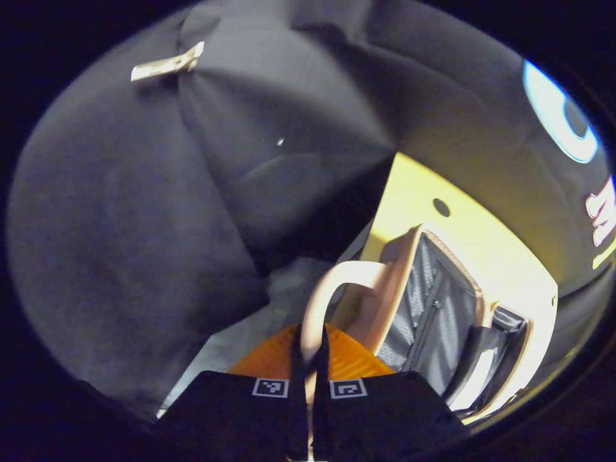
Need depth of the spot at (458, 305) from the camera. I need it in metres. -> about 0.227 metres
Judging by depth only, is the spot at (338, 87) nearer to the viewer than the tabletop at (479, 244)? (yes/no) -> yes
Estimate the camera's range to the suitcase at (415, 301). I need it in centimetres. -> about 22.6 centimetres
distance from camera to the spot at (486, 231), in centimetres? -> about 39.3 centimetres
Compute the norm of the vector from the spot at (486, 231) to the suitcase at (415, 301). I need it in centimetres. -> about 38.2 centimetres
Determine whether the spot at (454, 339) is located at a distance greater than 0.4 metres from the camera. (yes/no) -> no
